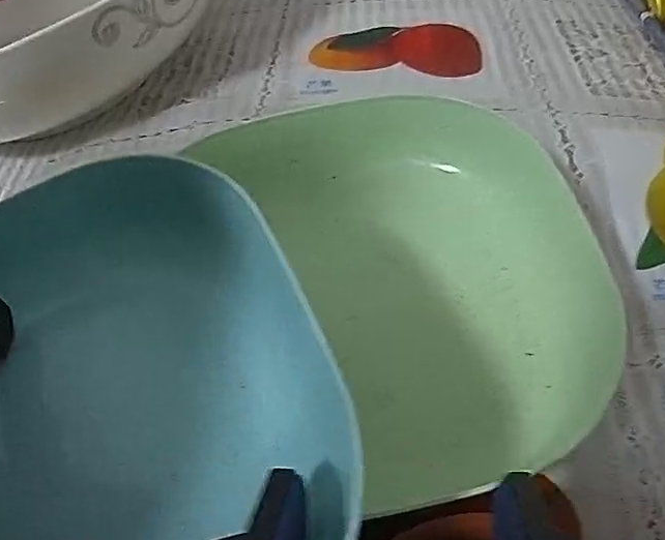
[request] Which is the far one, the spot at pixel (414, 101) or the spot at pixel (163, 358)?
[reply] spot at pixel (414, 101)
[request] Let me know the depth of the spot at pixel (646, 108). Use inches. Number only.
[reply] 10.2
[request] Give the depth of the spot at pixel (414, 22) relative to the camera. Use inches. Number only.
[reply] 12.5
[request] The spot at pixel (654, 172) — depth (inches)? Number only.
[reply] 9.0
[request] Depth comparison between the spot at pixel (74, 336) and the spot at pixel (627, 19): which is farther?
[reply] spot at pixel (627, 19)
